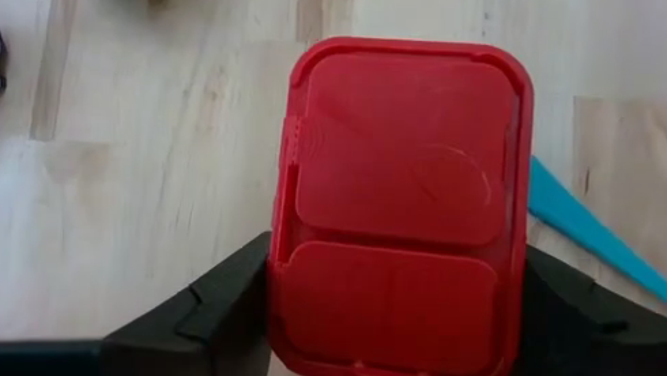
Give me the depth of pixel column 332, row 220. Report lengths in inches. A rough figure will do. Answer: 3 inches
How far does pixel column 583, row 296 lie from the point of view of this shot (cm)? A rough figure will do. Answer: 7 centimeters
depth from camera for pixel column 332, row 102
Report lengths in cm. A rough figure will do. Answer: 8 centimeters
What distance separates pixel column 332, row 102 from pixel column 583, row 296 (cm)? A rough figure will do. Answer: 5 centimeters
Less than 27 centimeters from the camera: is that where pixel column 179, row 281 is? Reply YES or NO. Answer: YES
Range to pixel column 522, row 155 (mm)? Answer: 80 millimeters
